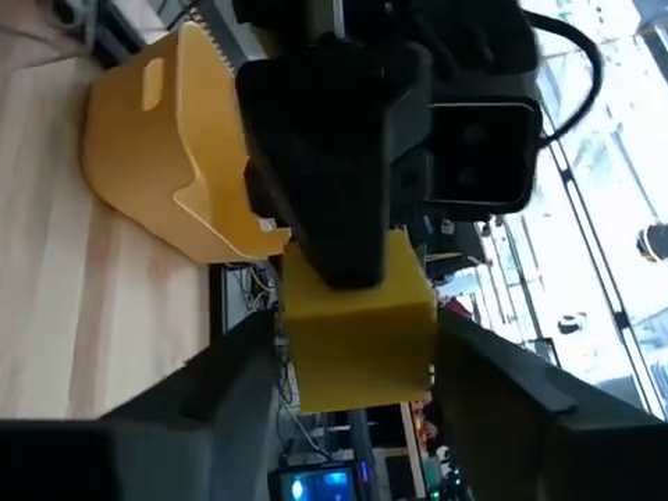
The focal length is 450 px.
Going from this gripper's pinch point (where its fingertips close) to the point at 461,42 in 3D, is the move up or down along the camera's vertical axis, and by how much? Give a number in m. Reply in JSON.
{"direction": "up", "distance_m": 0.117}

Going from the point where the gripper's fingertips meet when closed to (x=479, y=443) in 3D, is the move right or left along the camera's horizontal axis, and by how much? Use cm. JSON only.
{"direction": "right", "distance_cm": 2.2}

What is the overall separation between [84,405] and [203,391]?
36.2 centimetres

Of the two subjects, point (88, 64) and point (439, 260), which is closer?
point (88, 64)

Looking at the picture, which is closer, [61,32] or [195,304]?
[61,32]

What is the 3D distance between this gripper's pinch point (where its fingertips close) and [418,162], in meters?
0.10

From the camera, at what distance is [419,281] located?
0.330ft

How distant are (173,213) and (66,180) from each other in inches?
4.07

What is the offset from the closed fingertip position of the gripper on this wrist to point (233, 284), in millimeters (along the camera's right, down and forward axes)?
(-160, 34, 583)

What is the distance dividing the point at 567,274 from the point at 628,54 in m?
1.99

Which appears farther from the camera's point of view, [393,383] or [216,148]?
[216,148]

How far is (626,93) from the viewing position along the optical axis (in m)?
4.12

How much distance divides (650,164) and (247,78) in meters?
4.70

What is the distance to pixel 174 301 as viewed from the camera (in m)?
0.53

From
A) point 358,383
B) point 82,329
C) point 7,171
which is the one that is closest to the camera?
point 358,383

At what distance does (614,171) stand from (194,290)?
14.747ft

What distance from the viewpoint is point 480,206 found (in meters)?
0.20

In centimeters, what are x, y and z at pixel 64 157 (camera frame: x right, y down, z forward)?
(-24.7, -8.5, 39.8)

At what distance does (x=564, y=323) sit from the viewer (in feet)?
13.44

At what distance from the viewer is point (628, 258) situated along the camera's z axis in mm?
3997

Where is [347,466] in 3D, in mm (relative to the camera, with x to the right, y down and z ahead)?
(77, 1317, 2744)

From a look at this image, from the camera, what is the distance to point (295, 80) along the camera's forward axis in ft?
0.43

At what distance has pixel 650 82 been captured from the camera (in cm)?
393.4

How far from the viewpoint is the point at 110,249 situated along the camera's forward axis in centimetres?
43.4

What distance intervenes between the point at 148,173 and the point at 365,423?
9.526 feet

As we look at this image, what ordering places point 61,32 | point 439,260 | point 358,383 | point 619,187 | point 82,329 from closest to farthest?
point 358,383
point 82,329
point 61,32
point 439,260
point 619,187

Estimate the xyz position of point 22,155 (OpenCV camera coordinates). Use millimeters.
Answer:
(-253, -78, 350)
